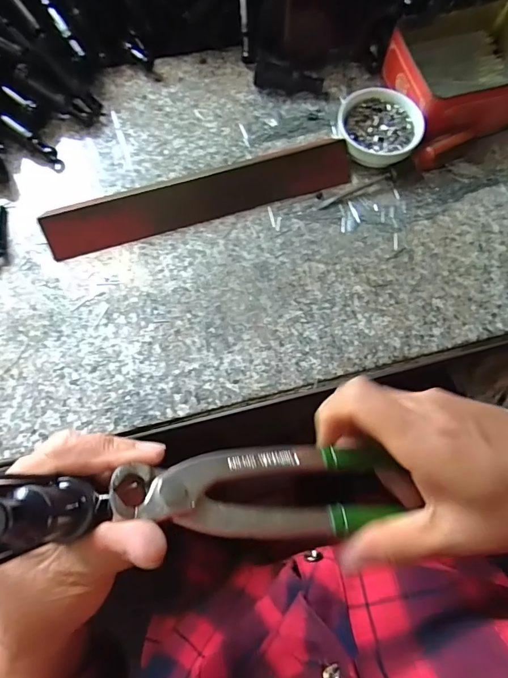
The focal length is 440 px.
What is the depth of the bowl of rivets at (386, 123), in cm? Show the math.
Edges: (337, 128), (425, 128)
Actual size ≈ 7.8 cm
Size in the image = 425 − 337 = 88 px
Depth = focal length × actual size ÷ size in the image = 440 × 7.8 ÷ 88 = 39.0 cm
